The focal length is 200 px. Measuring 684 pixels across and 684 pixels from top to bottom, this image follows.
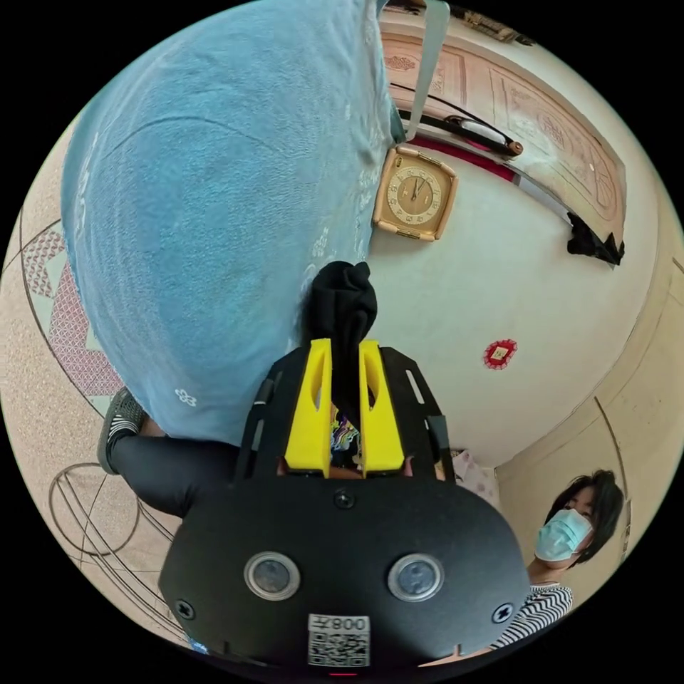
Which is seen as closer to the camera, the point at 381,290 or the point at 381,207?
the point at 381,207

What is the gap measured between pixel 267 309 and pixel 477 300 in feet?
5.843

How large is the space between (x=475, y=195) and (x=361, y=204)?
1.116m

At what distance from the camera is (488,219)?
1072 millimetres

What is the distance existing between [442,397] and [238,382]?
7.980 ft

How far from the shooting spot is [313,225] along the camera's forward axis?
269mm

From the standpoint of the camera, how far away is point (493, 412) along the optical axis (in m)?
2.195

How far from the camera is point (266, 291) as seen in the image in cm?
20.0

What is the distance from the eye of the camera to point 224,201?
103mm

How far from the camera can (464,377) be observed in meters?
1.953

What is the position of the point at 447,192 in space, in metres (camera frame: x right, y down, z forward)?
(0.689, -1.043, 0.989)

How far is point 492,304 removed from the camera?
56.43 inches

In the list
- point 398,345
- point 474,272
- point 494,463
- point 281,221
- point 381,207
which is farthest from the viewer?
point 494,463

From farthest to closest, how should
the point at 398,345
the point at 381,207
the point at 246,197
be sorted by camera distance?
1. the point at 398,345
2. the point at 381,207
3. the point at 246,197

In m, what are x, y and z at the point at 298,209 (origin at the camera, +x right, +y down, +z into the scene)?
(-0.055, -0.166, 0.203)

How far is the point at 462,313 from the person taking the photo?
1.553 metres

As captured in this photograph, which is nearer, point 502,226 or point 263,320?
point 263,320

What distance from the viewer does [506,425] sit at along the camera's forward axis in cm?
229.6

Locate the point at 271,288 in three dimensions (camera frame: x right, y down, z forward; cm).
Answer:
(-8.0, -6.7, 20.9)

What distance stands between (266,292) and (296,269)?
73mm

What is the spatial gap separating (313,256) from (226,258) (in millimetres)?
208

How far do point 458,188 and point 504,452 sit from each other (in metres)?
4.154

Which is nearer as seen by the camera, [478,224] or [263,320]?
[263,320]
